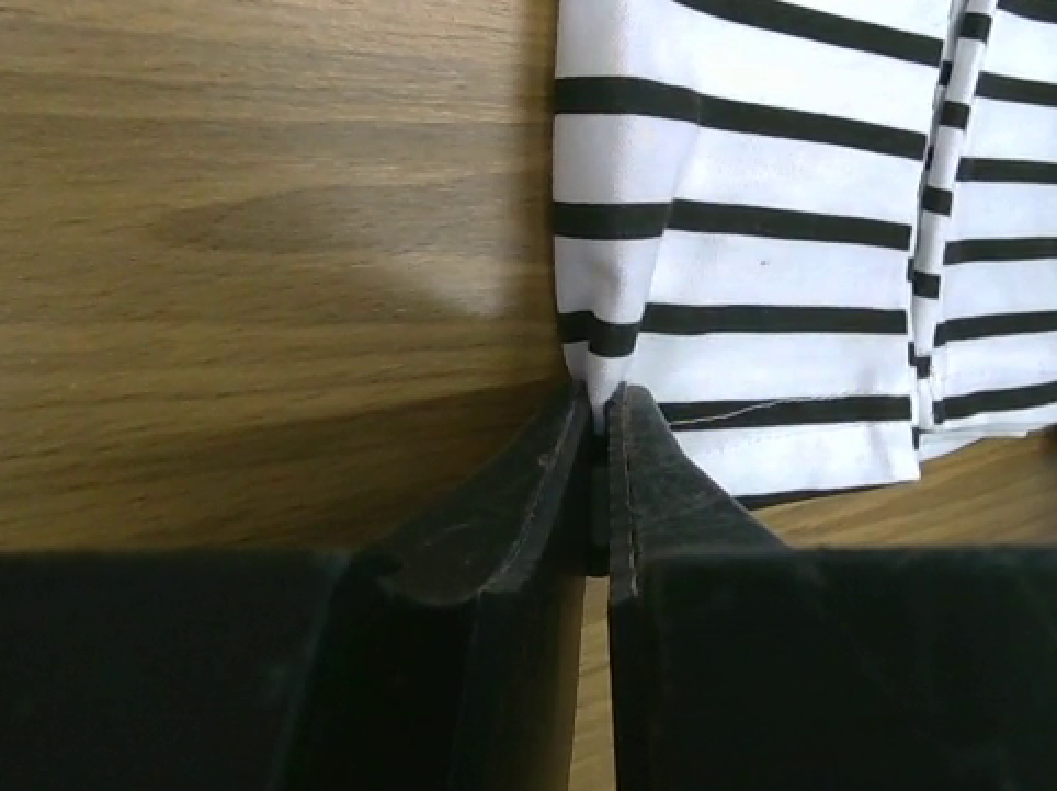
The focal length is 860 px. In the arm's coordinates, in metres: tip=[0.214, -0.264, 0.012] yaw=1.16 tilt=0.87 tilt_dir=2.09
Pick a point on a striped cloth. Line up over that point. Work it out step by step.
Striped cloth: pixel (882, 12)
Spot straight below the gripper: (592, 397)
Gap right in the picture ≈ 0.063 m
Gap up in the picture ≈ 0.068 m
Picture right, in the arm's axes = (cos(yaw), sin(yaw)) = (cos(1.16), sin(1.16)) = (0.399, 0.917)
Picture up, in the arm's axes = (-sin(yaw), cos(yaw)) = (-0.917, 0.399)
Move = gap right * picture right + gap up * picture up = 0.063 * (0.399, 0.917) + 0.068 * (-0.917, 0.399) = (-0.037, 0.085) m
New position = tip + move = (0.214, -0.264) + (-0.037, 0.085) = (0.177, -0.179) m
Distance to move = sqrt((-0.037)^2 + 0.085^2) = 0.093 m
Lined up to begin with (within 0.02 m)? 0.093 >= 0.02, so no
